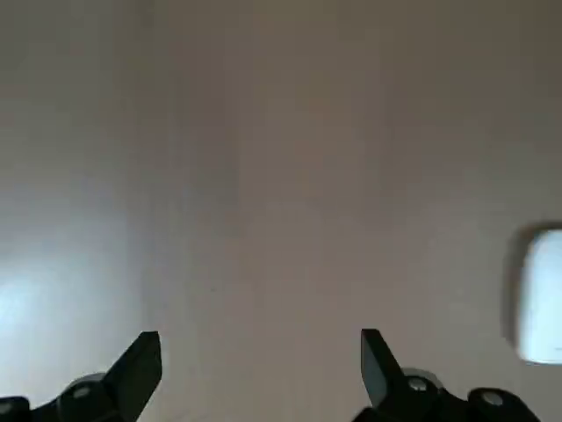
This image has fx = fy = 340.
the white mouse at pixel (540,294) distance to camera (cm): 25.4
measured distance pixel (493,160) to pixel (225,160) (cm): 20.1
pixel (493,160) camera range (cm): 25.1
camera depth of pixel (185,274) (cm): 28.3
